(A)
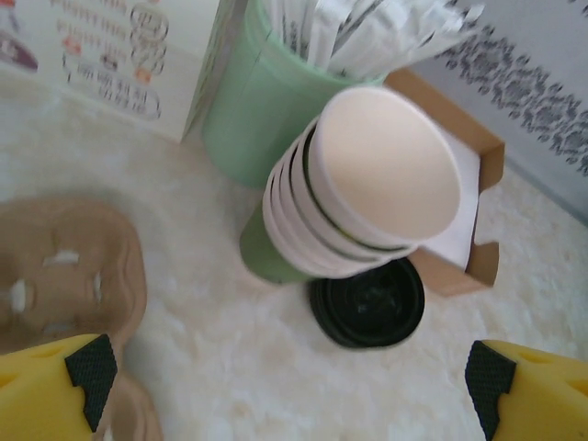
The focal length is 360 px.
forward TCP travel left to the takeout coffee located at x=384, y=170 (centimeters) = 13
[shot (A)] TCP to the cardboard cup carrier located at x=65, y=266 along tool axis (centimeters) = 15
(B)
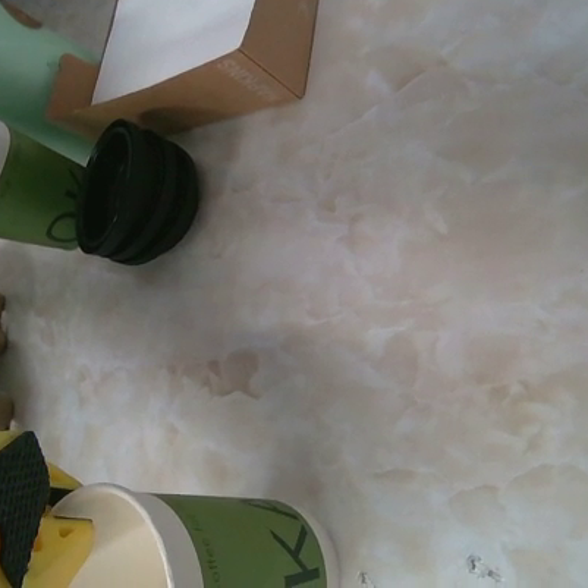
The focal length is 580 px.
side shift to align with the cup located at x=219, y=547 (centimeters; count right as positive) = -4
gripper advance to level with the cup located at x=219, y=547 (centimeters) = 7
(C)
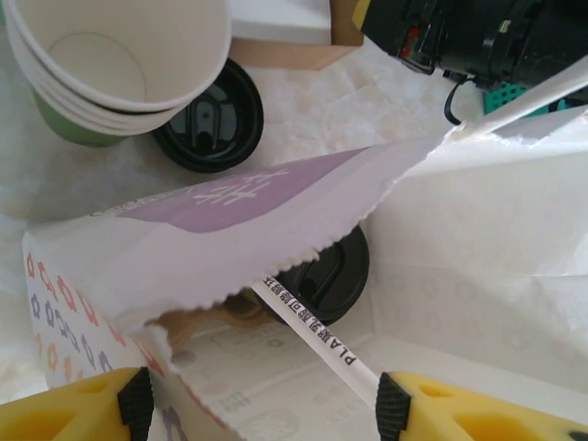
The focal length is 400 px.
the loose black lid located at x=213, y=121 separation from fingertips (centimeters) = 27
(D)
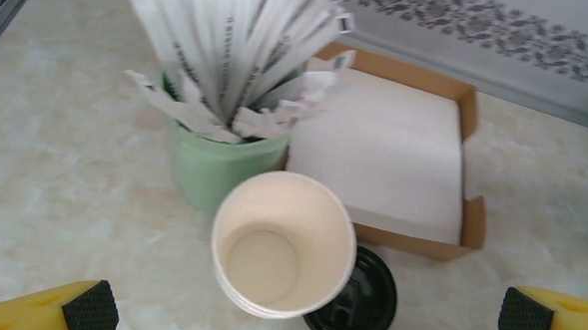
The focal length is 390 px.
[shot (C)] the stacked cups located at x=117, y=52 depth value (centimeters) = 25
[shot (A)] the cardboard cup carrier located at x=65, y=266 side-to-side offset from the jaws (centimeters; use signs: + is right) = -16
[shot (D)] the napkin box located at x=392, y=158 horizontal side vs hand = right
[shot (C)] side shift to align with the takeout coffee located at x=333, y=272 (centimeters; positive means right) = +6
